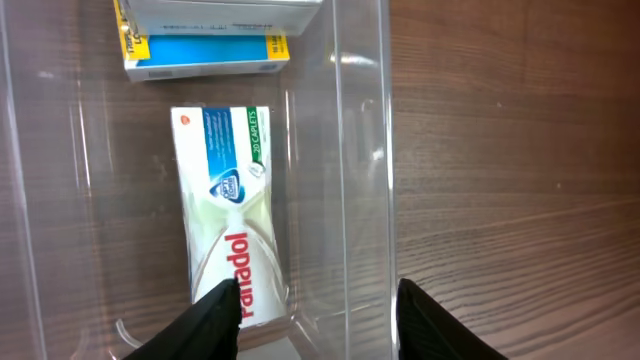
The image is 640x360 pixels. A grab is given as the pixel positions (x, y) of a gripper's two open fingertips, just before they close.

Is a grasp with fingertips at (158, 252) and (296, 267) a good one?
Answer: Yes

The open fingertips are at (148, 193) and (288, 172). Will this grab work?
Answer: Yes

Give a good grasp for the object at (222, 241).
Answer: [[163, 224], [280, 207]]

